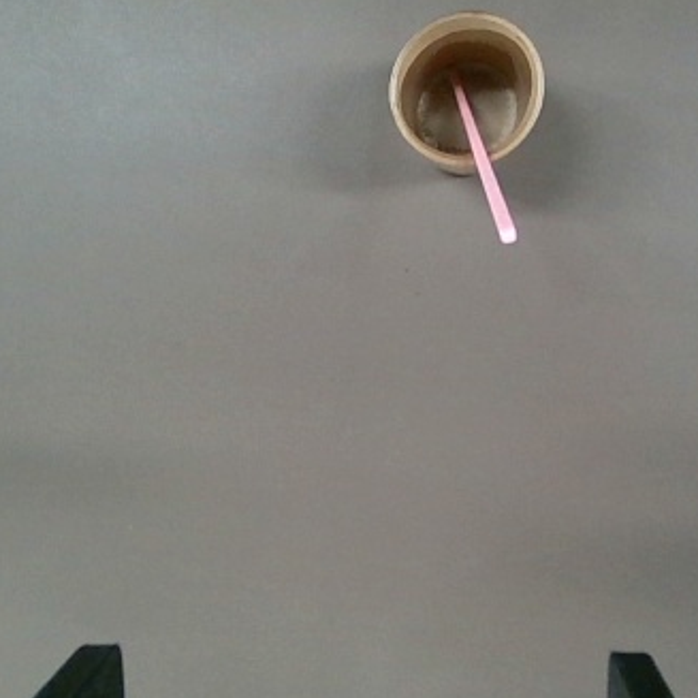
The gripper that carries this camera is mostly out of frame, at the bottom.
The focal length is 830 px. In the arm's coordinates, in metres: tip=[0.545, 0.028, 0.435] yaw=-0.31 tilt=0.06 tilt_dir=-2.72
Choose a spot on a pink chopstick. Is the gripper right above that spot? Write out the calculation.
Pink chopstick: at (492, 184)
Where the gripper would land: (435, 354)
Gap right in the picture ≈ 0.034 m
Gap up in the picture ≈ 0.108 m
Picture right, in the arm's axes = (cos(yaw), sin(yaw)) = (cos(-0.31), sin(-0.31)) = (0.952, -0.305)
Picture up, in the arm's axes = (-sin(yaw), cos(yaw)) = (0.305, 0.952)
Move = gap right × picture right + gap up × picture up = 0.034 × (0.952, -0.305) + 0.108 × (0.305, 0.952) = (0.065, 0.092) m
Target = tip + move = (0.545, 0.028) + (0.065, 0.092) = (0.610, 0.120) m
Length of the move = √(0.065² + 0.092²) = 0.113 m
Lined up (within 0.02 m)? 0.113 ≥ 0.02, so no
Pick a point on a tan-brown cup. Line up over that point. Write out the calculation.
Tan-brown cup: at (457, 43)
Where the gripper would land: (435, 354)
Gap right in the picture ≈ 0.017 m
Gap up in the picture ≈ 0.192 m
Picture right, in the arm's axes = (cos(yaw), sin(yaw)) = (cos(-0.31), sin(-0.31)) = (0.952, -0.305)
Picture up, in the arm's axes = (-sin(yaw), cos(yaw)) = (0.305, 0.952)
Move = gap right × picture right + gap up × picture up = 0.017 × (0.952, -0.305) + 0.192 × (0.305, 0.952) = (0.075, 0.178) m
Target = tip + move = (0.545, 0.028) + (0.075, 0.178) = (0.620, 0.206) m
Length of the move = √(0.075² + 0.178²) = 0.193 m
Lined up to begin with (within 0.02 m)? 0.193 ≥ 0.02, so no
